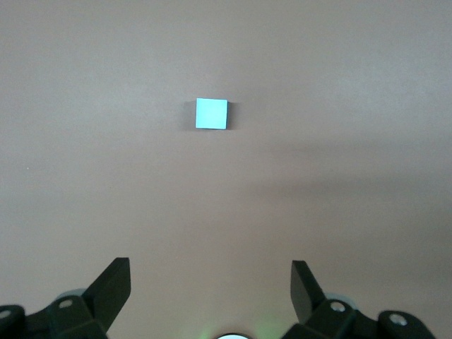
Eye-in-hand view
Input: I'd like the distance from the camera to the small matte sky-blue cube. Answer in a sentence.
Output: The camera is separated from the small matte sky-blue cube by 558 millimeters.
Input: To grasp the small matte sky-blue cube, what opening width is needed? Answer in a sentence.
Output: The physical width of the small matte sky-blue cube comes out to 62 millimeters.
